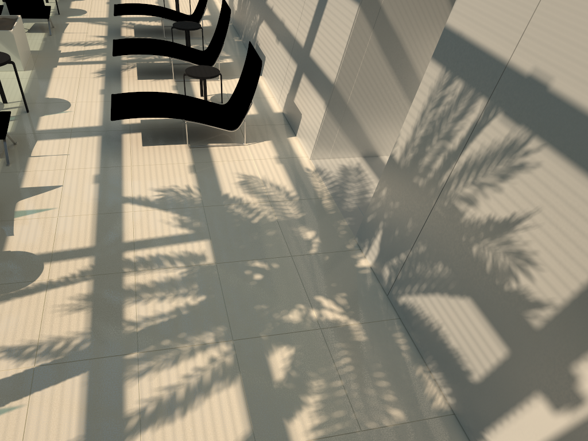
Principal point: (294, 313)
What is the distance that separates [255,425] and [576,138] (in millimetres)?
2921

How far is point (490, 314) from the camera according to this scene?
373cm

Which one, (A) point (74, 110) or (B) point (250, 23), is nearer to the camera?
(A) point (74, 110)

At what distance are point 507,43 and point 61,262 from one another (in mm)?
4450

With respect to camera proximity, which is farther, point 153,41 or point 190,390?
point 153,41

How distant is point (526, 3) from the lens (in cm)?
353

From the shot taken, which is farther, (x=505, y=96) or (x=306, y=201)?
(x=306, y=201)

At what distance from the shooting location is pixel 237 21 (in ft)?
37.9

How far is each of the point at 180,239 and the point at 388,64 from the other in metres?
3.57

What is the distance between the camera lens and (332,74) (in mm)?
6525

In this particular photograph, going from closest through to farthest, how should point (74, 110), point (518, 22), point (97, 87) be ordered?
point (518, 22) < point (74, 110) < point (97, 87)

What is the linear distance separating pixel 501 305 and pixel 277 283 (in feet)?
7.34

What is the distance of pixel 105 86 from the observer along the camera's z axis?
863 cm

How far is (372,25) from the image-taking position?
20.0ft

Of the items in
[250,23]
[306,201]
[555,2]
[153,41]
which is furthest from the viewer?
[250,23]

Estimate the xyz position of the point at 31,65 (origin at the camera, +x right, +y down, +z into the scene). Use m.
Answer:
(-4.77, -4.51, 9.11)

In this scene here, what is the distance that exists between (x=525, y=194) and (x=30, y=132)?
6765 mm

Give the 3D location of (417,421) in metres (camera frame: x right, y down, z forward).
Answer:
(0.98, 0.86, 3.98)

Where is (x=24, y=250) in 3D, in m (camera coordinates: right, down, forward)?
(-2.80, -0.66, 5.22)

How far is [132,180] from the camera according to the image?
6395mm

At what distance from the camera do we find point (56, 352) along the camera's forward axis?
4246 millimetres

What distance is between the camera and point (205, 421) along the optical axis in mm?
3848

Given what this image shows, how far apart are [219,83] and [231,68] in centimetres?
86
